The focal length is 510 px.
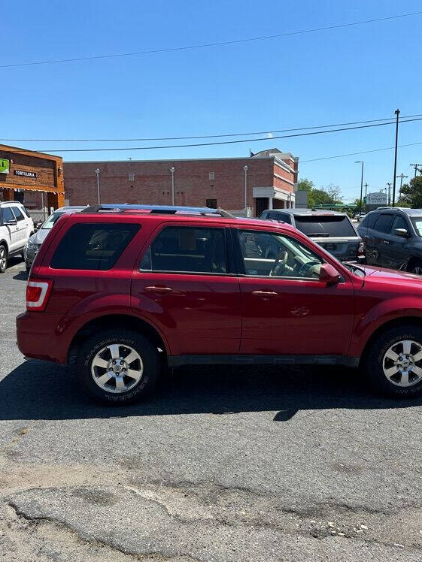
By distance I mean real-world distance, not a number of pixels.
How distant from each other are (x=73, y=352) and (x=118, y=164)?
178 feet

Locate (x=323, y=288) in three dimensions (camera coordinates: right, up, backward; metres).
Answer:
(1.06, -0.07, -4.77)

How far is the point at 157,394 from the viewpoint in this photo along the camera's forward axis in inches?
199

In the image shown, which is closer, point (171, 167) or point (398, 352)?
point (398, 352)

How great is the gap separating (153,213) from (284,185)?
188 feet

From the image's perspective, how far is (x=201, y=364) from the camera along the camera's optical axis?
15.8ft

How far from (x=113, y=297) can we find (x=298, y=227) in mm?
7077

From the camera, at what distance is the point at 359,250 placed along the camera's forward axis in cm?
1081

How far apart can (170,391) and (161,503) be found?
6.40 ft

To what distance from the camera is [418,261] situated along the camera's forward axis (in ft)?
35.2

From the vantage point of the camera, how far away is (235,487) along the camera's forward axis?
3385 millimetres

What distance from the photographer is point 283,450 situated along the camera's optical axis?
12.8 ft

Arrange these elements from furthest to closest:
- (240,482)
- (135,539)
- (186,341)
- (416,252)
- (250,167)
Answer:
(250,167) → (416,252) → (186,341) → (240,482) → (135,539)

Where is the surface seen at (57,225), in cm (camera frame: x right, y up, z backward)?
(-146, 53, -491)

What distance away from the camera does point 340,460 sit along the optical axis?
12.3ft

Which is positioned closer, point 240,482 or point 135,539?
point 135,539

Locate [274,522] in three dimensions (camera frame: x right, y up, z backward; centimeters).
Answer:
(38, -144, -302)

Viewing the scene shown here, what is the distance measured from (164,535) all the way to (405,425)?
7.95 ft

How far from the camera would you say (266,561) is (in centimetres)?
269

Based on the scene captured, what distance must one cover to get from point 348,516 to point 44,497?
6.28 ft

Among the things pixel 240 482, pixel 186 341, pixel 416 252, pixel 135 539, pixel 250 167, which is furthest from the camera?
pixel 250 167

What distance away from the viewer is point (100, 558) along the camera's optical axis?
2.73 m

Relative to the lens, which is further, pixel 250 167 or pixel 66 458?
pixel 250 167
